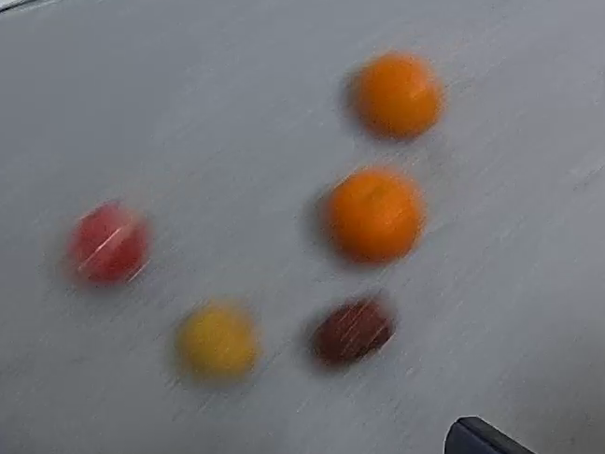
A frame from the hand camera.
**Question:** I'm curious, is the dark red fruit seen at (x=350, y=332) narrower than 1.8 inches?
**Answer:** yes

**Question:** Getting the bright red fruit seen at (x=108, y=243) to the yellow fruit seen at (x=217, y=342) means moving it which way on screen, right or left?
**Answer:** right

**Question:** To get the yellow fruit seen at (x=217, y=342) over to the dark red fruit seen at (x=350, y=332), would it have to go right or left in the image?
**Answer:** right

**Question:** Which direction in the image, down or up, should the bright red fruit seen at (x=108, y=243) be moved toward the yellow fruit seen at (x=217, y=342)?
**Answer:** down

**Question:** Does the bright red fruit seen at (x=108, y=243) measure narrower than 2 inches?
**Answer:** yes

**Question:** For the bright red fruit seen at (x=108, y=243) to reach the dark red fruit seen at (x=350, y=332), which vertical direction in the image does it need to move?
**Answer:** down

